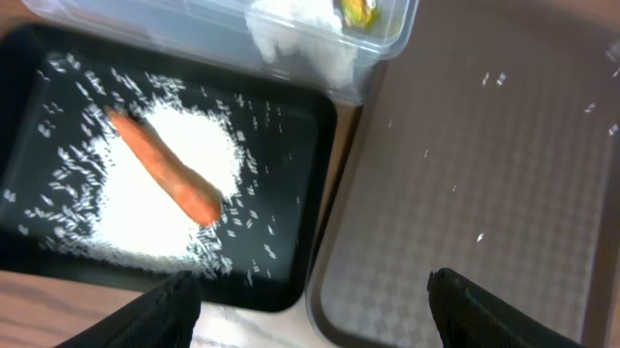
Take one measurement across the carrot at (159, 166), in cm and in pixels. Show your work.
True size: about 2.6 cm
Edge pixels: (151, 175), (173, 153)
Apparent size = sqrt((173 - 151)^2 + (175 - 153)^2) = 31 px
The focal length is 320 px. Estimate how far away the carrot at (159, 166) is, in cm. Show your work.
Distance = focal length * true size / apparent size = 320 * 2.6 / 31 = 26.8 cm
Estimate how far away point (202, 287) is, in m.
0.27
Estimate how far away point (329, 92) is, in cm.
30.8
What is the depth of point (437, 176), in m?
0.32
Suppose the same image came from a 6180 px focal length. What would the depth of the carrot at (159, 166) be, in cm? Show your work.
Distance = focal length * true size / apparent size = 6180 * 2.6 / 31 = 518.3 cm
